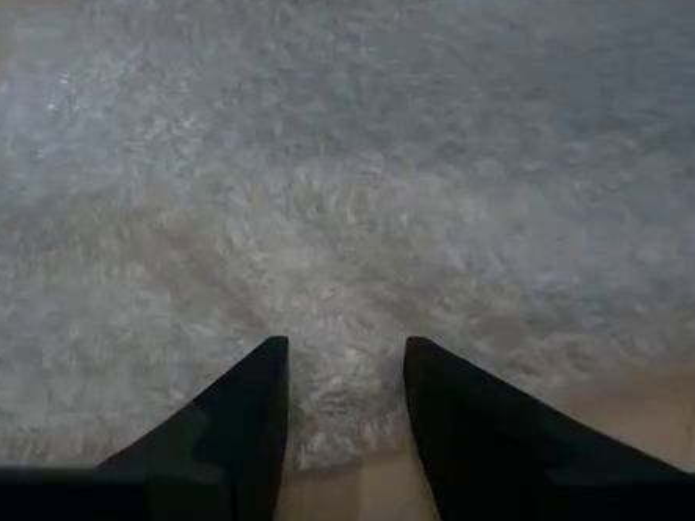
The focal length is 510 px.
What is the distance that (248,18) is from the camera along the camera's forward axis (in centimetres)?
19.0

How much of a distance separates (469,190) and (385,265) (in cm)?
3.4

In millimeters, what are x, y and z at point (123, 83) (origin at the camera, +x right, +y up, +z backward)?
(-81, 64, -176)

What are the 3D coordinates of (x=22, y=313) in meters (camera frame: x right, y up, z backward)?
(-0.089, -0.014, -0.130)

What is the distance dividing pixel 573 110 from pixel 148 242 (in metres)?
0.13

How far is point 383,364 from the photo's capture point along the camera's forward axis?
121mm

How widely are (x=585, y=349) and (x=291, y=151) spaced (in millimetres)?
96

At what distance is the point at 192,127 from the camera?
0.536 feet

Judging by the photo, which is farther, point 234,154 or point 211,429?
point 234,154

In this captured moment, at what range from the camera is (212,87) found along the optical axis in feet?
0.57

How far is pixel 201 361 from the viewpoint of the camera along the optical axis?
4.81 inches

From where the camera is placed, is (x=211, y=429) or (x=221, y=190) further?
(x=221, y=190)

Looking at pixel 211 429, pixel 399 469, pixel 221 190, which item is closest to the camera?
pixel 211 429

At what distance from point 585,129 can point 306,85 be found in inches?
3.40

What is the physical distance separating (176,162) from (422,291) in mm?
86

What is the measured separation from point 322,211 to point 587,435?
9.2 cm

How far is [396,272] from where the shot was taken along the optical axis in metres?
0.13

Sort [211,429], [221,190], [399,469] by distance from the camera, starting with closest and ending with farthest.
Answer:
1. [211,429]
2. [399,469]
3. [221,190]

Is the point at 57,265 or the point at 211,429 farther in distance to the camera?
the point at 57,265

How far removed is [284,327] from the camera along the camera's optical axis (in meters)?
0.13

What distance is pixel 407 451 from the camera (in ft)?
0.35

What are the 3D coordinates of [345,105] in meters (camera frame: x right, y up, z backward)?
(-0.001, 0.050, -0.165)

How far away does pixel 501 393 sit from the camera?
3.12 inches
